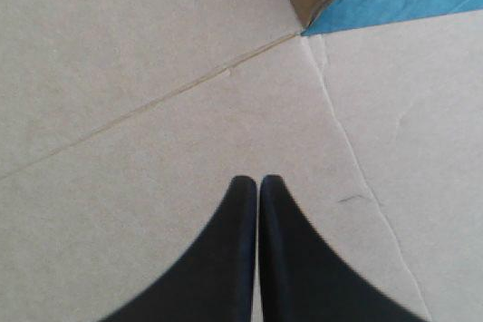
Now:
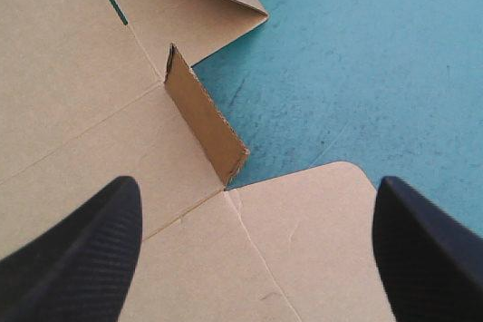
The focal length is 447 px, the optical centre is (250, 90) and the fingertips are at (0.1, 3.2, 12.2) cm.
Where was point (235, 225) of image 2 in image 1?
[312, 90]
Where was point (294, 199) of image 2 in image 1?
[417, 61]
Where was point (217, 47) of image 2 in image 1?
out of view
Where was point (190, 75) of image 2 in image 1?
out of view
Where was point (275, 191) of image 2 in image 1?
[386, 46]
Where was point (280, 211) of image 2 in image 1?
[388, 78]
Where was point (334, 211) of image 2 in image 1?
[482, 89]
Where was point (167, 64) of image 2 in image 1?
out of view
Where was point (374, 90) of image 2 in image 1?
out of view
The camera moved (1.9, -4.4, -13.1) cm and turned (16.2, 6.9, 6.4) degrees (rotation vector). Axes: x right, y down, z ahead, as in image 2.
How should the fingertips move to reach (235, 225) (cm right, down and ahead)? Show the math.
Same point in image 1: (312, 90)
Lens distortion: small
Without the rotation = (312, 90) rotated by (-16.2, -6.9, -6.4) degrees = (266, 215)
Parallax in x = 266 − 235 = 31 px
Pixels from centre = 266 − 250 = 16 px
Depth = (focal length × move right − pixels from centre × move ahead) ÷ parallax = (447 × 1.9 − 16 × (-13.1)) ÷ 31 = (849.3 − (-209.6)) ÷ 31 = 1058.9 ÷ 31 = 34.2 cm
Right of the camera = (x − centre x) × depth ÷ focal length = (235 − 250) × 34.2 ÷ 447 = -1.1 cm
Down from the camera = (y − centre y) × depth ÷ focal length = (225 − 90) × 34.2 ÷ 447 = 10.3 cm
From the fingertips = (right, down, depth) − fingertips = (-1.1, 10.3, 34.2) − (0.1, 3.2, 12.2) = (-1.2, 7.1, 22.0) cm
Is that point where the fingertips would close? no
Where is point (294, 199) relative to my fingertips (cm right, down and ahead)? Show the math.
Same point in image 1: (417, 61)
Lens distortion: small
Without the rotation = (417, 61) rotated by (-16.2, -6.9, -6.4) degrees = (363, 172)
Parallax in x = 363 − 294 = 69 px
Pixels from centre = 363 − 250 = 113 px
Depth = (focal length × move right − pixels from centre × move ahead) ÷ parallax = (447 × 1.9 − 113 × (-13.1)) ÷ 69 = (849.3 − (-1480.3)) ÷ 69 = 2329.6 ÷ 69 = 33.8 cm
Right of the camera = (x − centre x) × depth ÷ focal length = (294 − 250) × 33.8 ÷ 447 = 3.3 cm
Down from the camera = (y − centre y) × depth ÷ focal length = (199 − 90) × 33.8 ÷ 447 = 8.2 cm
From the fingertips = (right, down, depth) − fingertips = (3.3, 8.2, 33.8) − (0.1, 3.2, 12.2) = (3.2, 5.0, 21.6) cm
Is that point where the fingertips would close? no
